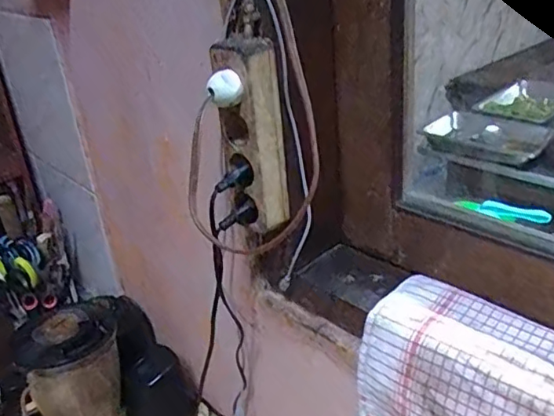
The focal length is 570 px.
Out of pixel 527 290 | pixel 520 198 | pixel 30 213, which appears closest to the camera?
pixel 527 290

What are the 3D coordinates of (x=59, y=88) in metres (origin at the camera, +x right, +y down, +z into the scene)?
(-0.406, -0.223, 1.059)

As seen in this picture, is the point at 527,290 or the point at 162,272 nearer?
the point at 527,290

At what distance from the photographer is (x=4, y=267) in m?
1.093

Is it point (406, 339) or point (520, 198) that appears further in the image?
point (520, 198)

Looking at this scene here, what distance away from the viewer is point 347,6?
23.70 inches

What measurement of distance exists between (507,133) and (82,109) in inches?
53.98

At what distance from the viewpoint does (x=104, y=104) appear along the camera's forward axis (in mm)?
1001

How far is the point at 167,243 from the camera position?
1038 mm

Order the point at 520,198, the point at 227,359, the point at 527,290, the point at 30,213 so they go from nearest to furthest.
the point at 527,290
the point at 227,359
the point at 30,213
the point at 520,198

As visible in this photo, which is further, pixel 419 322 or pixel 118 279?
pixel 118 279

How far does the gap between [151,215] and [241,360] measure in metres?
0.351

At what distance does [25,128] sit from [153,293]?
44.0 cm

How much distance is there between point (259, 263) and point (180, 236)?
1.151 feet

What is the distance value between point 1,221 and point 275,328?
0.765 metres

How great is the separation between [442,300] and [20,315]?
0.800 metres

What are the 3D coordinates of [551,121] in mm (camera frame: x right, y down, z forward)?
(932, -295, 1929)

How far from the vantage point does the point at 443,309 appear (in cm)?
56.9

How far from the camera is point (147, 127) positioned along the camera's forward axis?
1.001 m

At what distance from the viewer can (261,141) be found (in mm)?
576

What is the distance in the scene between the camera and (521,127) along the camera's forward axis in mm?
1837

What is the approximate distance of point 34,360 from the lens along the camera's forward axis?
2.589 feet

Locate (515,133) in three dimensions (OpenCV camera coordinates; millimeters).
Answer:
(777, -241, 1846)
